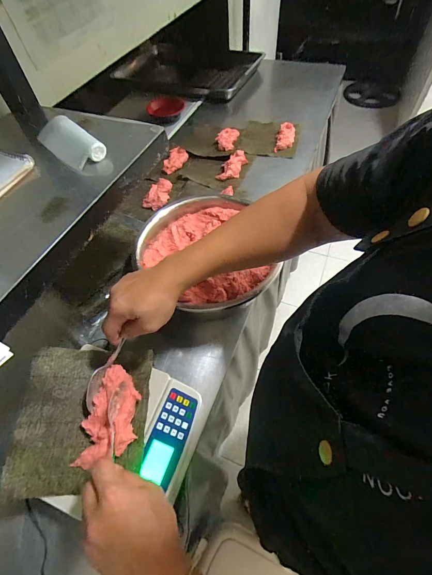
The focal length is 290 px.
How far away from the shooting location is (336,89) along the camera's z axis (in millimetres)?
1262

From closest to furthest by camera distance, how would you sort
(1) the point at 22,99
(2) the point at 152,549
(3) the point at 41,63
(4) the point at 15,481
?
1. (2) the point at 152,549
2. (4) the point at 15,481
3. (1) the point at 22,99
4. (3) the point at 41,63

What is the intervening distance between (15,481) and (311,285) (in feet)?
4.43

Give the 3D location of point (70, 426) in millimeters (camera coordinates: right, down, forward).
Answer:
(-215, 205, 425)

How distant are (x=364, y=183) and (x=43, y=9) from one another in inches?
27.78

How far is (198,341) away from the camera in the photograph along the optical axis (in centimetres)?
60.2

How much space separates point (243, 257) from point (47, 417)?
1.208ft

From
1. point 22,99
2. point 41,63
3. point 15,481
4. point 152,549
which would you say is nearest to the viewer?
point 152,549

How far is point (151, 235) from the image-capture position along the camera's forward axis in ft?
2.05

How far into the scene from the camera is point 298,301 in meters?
1.49

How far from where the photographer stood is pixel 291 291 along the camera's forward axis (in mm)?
1481

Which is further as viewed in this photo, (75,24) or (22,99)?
(75,24)

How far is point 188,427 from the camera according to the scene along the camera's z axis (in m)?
0.47

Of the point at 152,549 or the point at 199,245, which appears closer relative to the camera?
the point at 152,549

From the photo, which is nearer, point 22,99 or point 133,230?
point 22,99

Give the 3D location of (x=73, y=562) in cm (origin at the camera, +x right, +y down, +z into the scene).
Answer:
(-21.3, 41.3, 43.1)

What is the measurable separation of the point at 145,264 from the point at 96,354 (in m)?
0.19

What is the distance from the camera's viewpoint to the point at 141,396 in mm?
446

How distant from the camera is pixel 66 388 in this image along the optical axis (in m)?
0.45

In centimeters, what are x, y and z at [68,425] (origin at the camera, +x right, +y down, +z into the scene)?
(-21.7, 20.4, 42.4)

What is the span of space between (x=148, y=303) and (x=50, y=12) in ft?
2.14

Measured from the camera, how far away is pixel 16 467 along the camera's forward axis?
0.39 m

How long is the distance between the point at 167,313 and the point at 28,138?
479 millimetres
